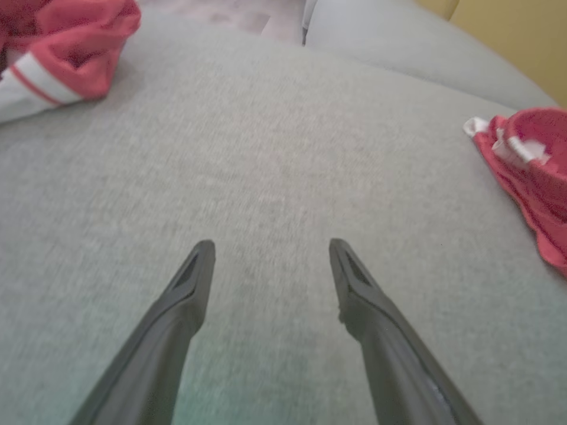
**Question:** Of the spot at pixel (114,100) and the spot at pixel (455,309), which is a longer way from the camera?
**Answer:** spot at pixel (114,100)

**Question:** I need to know if the spot at pixel (61,228) is closer than 2.1 inches to the camera. Write 1 for yes and 0 for no.
**Answer:** 0

**Question:** Give the 3D distance separating the spot at pixel (498,370) and the spot at pixel (504,183). (in inches) Number only.
**Answer:** 5.2

**Question:** how far away is the spot at pixel (504,183) from the camera in this shot
(in inches) Number only.
**Answer:** 7.8

**Question:** Judge whether the spot at pixel (498,370) lies more than 2 inches away from the camera. Write 1 for yes and 0 for no.
**Answer:** 1

**Question:** What's the camera depth reading for the spot at pixel (511,389) in inches? Number only.
**Answer:** 4.5

